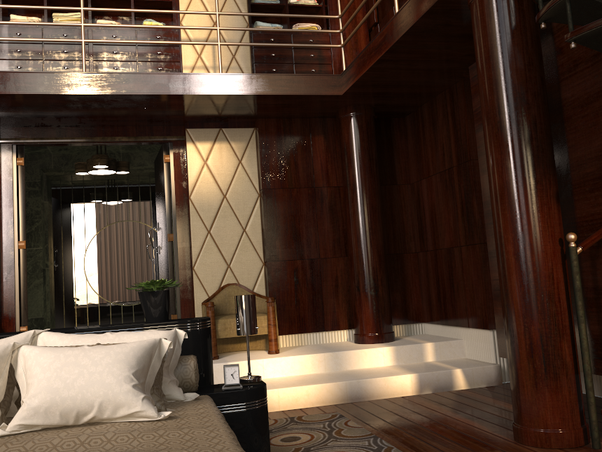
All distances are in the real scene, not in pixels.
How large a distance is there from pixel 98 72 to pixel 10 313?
2.03 m

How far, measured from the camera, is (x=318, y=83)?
4.73 metres

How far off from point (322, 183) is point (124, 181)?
8.72 ft

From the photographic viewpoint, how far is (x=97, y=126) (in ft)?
16.8

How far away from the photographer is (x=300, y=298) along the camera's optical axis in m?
5.19

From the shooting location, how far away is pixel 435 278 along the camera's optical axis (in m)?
5.17

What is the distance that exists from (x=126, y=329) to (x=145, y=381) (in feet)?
2.15

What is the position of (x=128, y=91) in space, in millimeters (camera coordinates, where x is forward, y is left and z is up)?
(4368, 1228, 957)

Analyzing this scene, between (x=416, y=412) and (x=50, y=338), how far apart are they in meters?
2.14

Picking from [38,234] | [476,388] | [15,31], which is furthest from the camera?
[38,234]

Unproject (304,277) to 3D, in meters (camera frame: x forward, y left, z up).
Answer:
(5.22, -0.03, -0.43)

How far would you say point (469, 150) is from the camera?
4547mm

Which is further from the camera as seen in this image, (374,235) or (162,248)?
(162,248)

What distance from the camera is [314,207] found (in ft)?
17.4

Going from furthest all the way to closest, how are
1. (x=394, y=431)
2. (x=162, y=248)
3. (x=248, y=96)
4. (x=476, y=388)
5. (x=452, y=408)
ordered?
1. (x=162, y=248)
2. (x=248, y=96)
3. (x=476, y=388)
4. (x=452, y=408)
5. (x=394, y=431)

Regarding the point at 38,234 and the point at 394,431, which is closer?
the point at 394,431

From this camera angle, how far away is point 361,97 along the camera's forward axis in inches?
192

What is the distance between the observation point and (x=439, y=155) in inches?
196

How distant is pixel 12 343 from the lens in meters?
2.15

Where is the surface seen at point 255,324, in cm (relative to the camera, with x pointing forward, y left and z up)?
(281, 21, -44)

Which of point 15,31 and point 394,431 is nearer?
point 394,431

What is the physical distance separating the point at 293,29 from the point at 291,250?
178 centimetres

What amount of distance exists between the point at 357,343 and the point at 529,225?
240 cm
